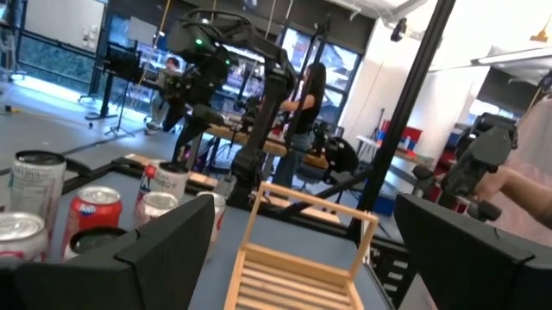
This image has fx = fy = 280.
which way vertically in the image should the gripper go to back away from the red can at (97,206), down or up?
Options: up | down
up
Does the distance from the fingertips to the silver cola can at (158,202), in a straight line, come to more than 30 centimetres?
Options: No | Yes
Yes
If the red can at (97,206) were moved to the right, would it end up farther from the gripper?
Options: No | Yes
No
Would the gripper's fingertips be past the red can at (97,206) after a 11 centimetres push forward?
Options: No | Yes
No
